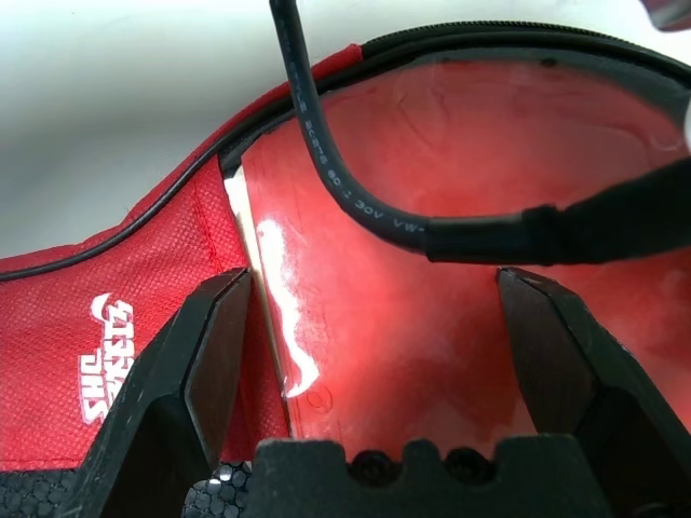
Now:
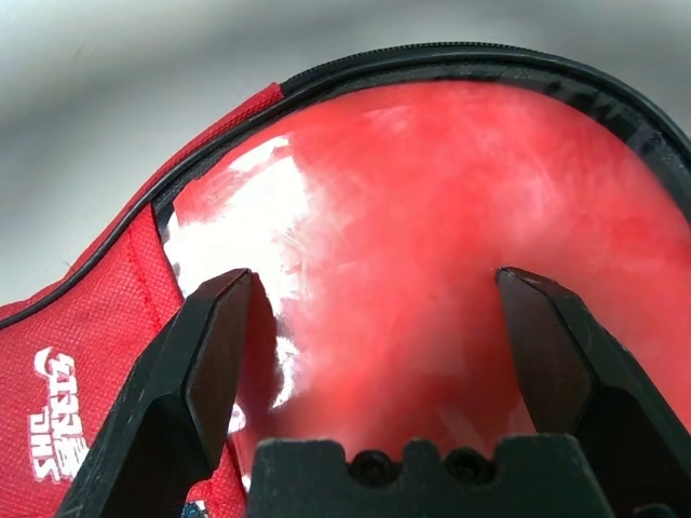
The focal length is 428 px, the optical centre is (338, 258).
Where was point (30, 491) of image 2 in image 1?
[77, 432]
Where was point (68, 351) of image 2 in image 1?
[128, 298]
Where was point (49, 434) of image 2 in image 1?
[101, 375]
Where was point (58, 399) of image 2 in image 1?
[113, 343]
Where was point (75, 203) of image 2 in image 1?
[131, 152]
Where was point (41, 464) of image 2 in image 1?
[91, 406]
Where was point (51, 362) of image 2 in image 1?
[108, 308]
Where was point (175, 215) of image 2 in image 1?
[242, 170]
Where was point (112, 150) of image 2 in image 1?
[175, 104]
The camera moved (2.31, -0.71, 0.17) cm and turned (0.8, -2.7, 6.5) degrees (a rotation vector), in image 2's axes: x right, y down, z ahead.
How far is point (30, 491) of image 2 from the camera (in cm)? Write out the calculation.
In image 1: (77, 432)
Lens distortion: small
Without the rotation = (77, 432) rotated by (-0.8, 2.7, -6.5) degrees = (123, 461)
Parallax in x = 123 - 30 = 93 px
Pixels from centre = 123 - 338 = -215 px
Depth = (focal length * move right - pixels from centre * move ahead) / parallax = (428 * 2.31 - (-215) * 0.17) / 93 = (988.68 - (-36.55)) / 93 = 1025.23 / 93 = 11.0 cm
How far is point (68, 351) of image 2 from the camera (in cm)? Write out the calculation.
In image 1: (128, 298)
Lens distortion: small
Without the rotation = (128, 298) rotated by (-0.8, 2.7, -6.5) degrees = (158, 325)
Parallax in x = 158 - 68 = 90 px
Pixels from centre = 158 - 338 = -180 px
Depth = (focal length * move right - pixels from centre * move ahead) / parallax = (428 * 2.31 - (-180) * 0.17) / 90 = (988.68 - (-30.6)) / 90 = 1019.28 / 90 = 11.3 cm
